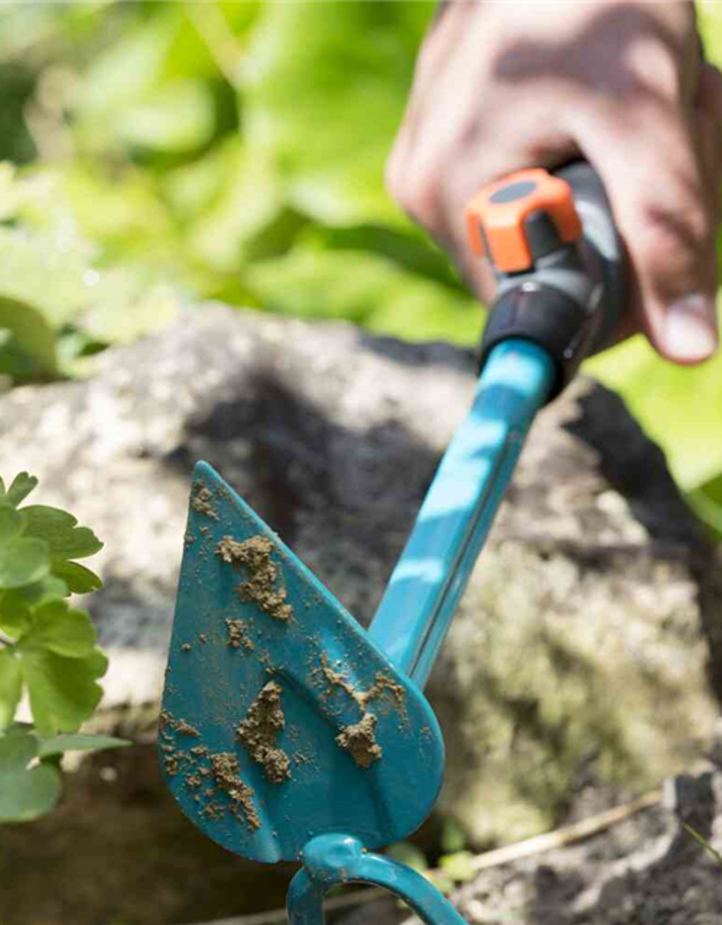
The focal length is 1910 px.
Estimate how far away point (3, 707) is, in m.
0.430
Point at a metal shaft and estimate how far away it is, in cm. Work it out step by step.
Pixel: (459, 508)
Edges: (396, 664), (529, 343)
Size in the image = sqrt((529 - 396)**2 + (664 - 343)**2) = 347 px
Physical size ~ 9.5 cm
Depth = focal length * physical size / size in the image = 1910 * 9.5 / 347 = 52.3 cm
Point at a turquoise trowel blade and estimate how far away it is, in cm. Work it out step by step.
Pixel: (283, 700)
Edges: (194, 474), (370, 847)
Size in the image = sqrt((370 - 194)**2 + (847 - 474)**2) = 412 px
Physical size ~ 9.8 cm
Depth = focal length * physical size / size in the image = 1910 * 9.8 / 412 = 45.4 cm
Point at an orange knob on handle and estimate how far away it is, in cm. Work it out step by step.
Pixel: (522, 218)
Edges: (470, 240), (573, 200)
Size in the image = sqrt((573 - 470)**2 + (240 - 200)**2) = 110 px
Physical size ~ 3.5 cm
Depth = focal length * physical size / size in the image = 1910 * 3.5 / 110 = 60.8 cm
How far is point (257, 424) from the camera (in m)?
0.675
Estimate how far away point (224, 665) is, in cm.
45.8
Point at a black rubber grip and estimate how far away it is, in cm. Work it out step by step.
Pixel: (568, 285)
Edges: (550, 398), (602, 187)
Size in the image = sqrt((602 - 550)**2 + (398 - 187)**2) = 217 px
Physical size ~ 6.8 cm
Depth = focal length * physical size / size in the image = 1910 * 6.8 / 217 = 59.9 cm
